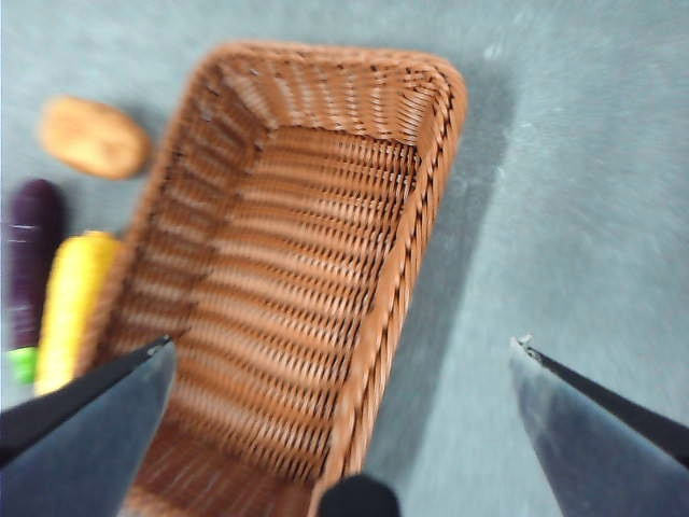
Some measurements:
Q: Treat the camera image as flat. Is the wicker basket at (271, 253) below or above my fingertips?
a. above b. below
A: a
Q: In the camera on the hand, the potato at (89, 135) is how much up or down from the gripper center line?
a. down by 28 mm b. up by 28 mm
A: b
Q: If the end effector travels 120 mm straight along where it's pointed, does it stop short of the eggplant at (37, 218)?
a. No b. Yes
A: b
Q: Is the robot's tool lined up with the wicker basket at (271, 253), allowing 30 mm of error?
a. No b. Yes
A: a
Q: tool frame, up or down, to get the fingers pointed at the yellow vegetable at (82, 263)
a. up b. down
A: b
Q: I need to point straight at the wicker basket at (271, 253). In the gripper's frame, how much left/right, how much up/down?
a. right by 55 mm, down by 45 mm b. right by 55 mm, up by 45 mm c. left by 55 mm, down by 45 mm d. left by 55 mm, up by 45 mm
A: c
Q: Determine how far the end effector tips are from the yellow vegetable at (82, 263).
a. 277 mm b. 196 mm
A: a
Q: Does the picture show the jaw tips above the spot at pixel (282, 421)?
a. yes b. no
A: a
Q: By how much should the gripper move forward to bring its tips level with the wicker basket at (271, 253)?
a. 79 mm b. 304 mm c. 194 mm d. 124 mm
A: c
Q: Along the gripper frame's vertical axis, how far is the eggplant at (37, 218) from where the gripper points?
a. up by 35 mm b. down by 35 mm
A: b
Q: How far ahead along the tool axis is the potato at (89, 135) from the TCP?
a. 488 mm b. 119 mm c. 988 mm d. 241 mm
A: d
